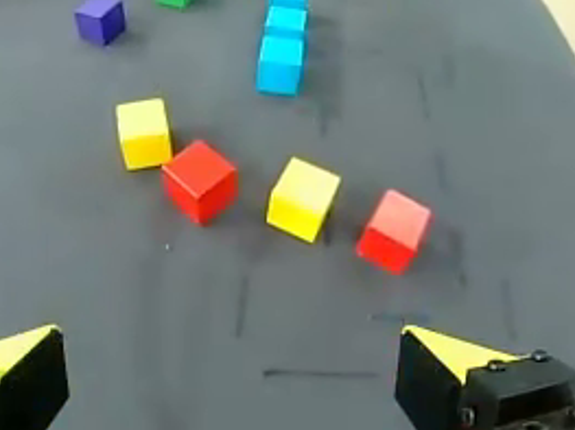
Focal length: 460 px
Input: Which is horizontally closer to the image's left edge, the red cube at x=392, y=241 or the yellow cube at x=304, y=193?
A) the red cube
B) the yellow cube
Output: B
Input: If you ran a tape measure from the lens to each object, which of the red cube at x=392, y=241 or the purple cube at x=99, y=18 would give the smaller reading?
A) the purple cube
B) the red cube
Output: B
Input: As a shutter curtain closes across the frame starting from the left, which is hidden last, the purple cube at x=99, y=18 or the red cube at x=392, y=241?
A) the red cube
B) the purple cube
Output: A
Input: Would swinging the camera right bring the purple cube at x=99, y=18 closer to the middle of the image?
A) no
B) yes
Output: A
